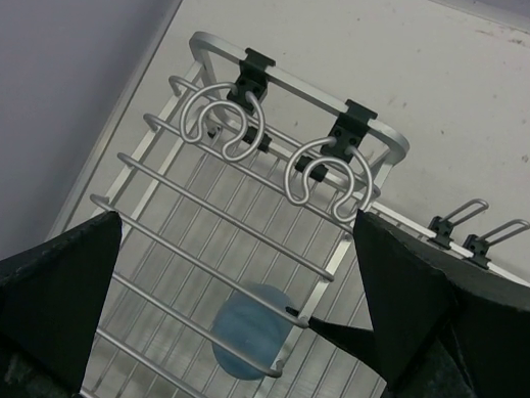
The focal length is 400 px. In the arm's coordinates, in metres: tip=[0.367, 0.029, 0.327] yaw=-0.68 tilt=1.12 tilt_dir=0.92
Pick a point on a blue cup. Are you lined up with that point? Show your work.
Blue cup: pixel (245, 322)
Going straight down, the gripper lands at: (256, 268)
Gap right in the image ~ -0.004 m
Gap up in the image ~ -0.044 m
Image right, in the arm's axes = (cos(yaw), sin(yaw)) = (cos(-0.68), sin(-0.68)) = (0.778, -0.629)
Image up, in the arm's axes = (-sin(yaw), cos(yaw)) = (0.629, 0.778)
Move = gap right * image right + gap up * image up = -0.004 * (0.778, -0.629) + (-0.044) * (0.629, 0.778) = (-0.031, -0.032) m
Goal = tip + move = (0.367, 0.029) + (-0.031, -0.032) = (0.336, -0.003) m
Distance to move = sqrt((-0.031)**2 + (-0.032)**2) = 0.045 m
Lined up (within 0.02 m)? 0.045 >= 0.02, so no
